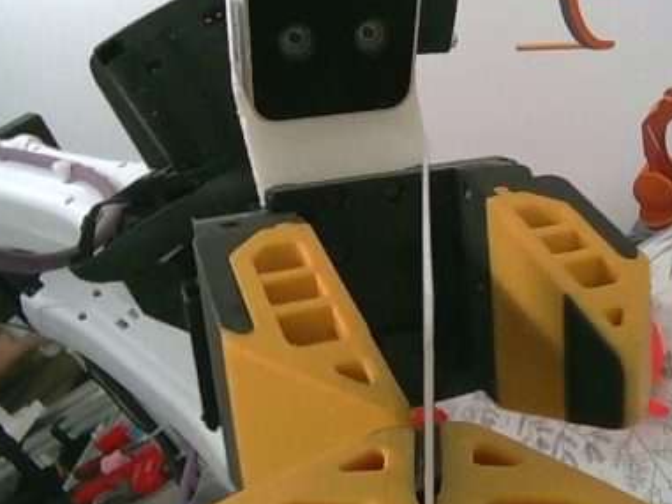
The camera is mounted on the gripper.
Question: depth from camera for the spot at 627,231
a. 0.425m
b. 0.753m
c. 1.335m
Answer: b

Question: depth from camera for the spot at 318,425
a. 0.119m
b. 0.246m
Answer: a

Question: depth from camera for the spot at 44,127
a. 1.175m
b. 0.762m
c. 0.494m
d. 1.811m
Answer: c

Question: depth from camera for the spot at 330,325
a. 0.485m
b. 0.254m
c. 0.133m
d. 0.925m
Answer: c

Question: depth from camera for the spot at 34,157
a. 1.512m
b. 0.417m
c. 2.880m
d. 0.794m
Answer: b

Question: depth from camera for the spot at 57,309
a. 0.468m
b. 2.100m
c. 4.450m
d. 0.991m
Answer: a

